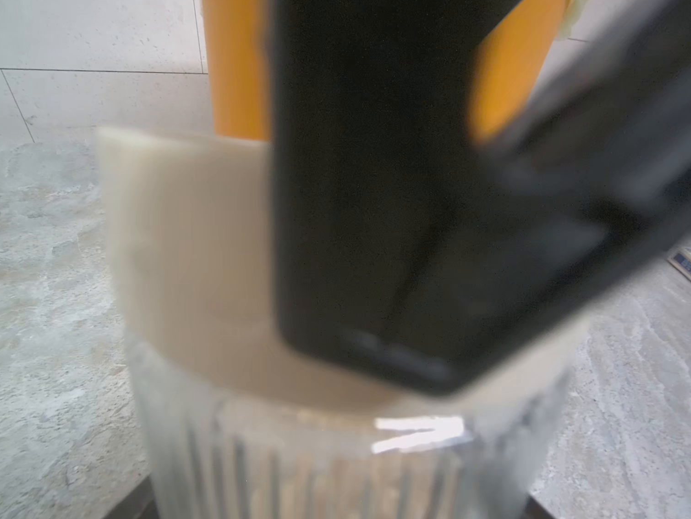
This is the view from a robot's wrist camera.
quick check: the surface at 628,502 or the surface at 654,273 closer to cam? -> the surface at 628,502
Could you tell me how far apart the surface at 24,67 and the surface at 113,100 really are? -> approximately 0.088m
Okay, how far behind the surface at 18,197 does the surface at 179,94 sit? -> approximately 0.176m
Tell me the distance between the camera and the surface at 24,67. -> approximately 0.362m
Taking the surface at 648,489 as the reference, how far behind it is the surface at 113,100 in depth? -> approximately 0.256m
